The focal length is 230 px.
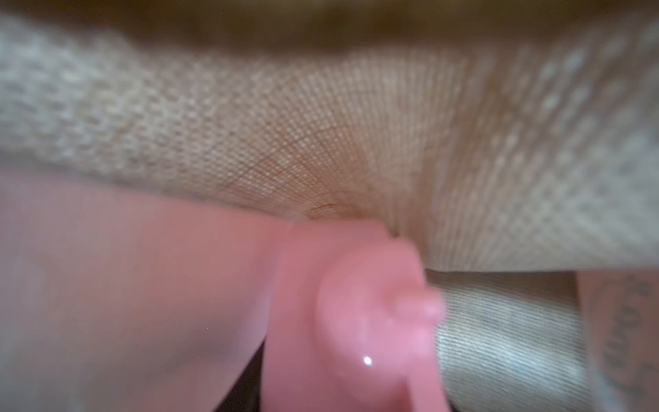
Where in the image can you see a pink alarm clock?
(357, 321)

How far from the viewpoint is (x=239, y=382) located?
0.223ft

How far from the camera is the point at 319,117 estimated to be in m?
0.054
